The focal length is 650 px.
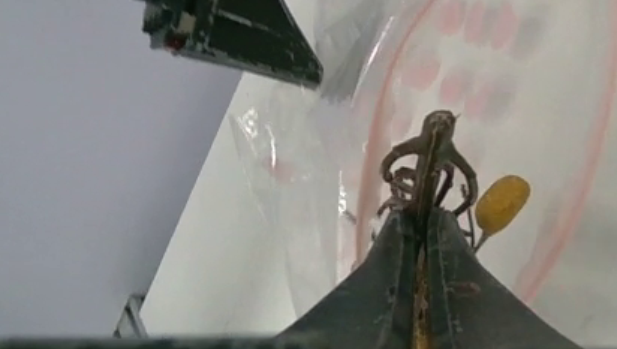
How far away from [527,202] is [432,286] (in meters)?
0.22

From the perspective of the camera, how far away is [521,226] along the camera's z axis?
0.30m

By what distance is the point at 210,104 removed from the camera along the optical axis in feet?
2.48

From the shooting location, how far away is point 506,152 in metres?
0.33

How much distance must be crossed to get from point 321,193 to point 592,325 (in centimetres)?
25.4

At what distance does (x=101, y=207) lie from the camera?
0.74 metres

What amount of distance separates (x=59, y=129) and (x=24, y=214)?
0.09m

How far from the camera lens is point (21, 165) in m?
0.71

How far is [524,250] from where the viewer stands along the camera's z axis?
296mm

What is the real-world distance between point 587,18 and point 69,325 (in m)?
0.65

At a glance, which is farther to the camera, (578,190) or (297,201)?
(297,201)

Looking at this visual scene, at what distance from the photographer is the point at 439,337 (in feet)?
0.26

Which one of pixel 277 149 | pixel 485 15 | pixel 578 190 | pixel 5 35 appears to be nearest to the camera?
pixel 578 190

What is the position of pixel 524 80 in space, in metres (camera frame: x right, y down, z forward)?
(0.117, -0.051, 0.334)

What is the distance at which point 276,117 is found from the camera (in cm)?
59.5

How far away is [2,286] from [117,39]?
0.911ft

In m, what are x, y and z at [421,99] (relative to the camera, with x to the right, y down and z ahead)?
(0.073, -0.048, 0.410)

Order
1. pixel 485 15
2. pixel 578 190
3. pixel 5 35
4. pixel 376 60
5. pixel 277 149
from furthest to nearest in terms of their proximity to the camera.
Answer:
pixel 5 35
pixel 277 149
pixel 376 60
pixel 485 15
pixel 578 190

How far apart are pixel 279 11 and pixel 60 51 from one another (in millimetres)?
394

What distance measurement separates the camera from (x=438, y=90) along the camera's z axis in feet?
1.31

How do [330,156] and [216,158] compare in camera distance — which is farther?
[216,158]

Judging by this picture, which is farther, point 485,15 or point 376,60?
point 376,60

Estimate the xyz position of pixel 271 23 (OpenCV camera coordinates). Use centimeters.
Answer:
(-1.9, -8.6, 37.5)
